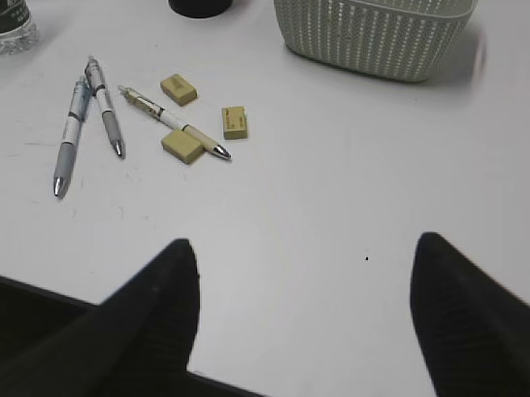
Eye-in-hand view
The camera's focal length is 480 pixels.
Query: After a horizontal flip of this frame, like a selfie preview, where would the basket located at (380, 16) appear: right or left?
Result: left
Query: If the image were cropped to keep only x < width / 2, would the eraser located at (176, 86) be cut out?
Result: no
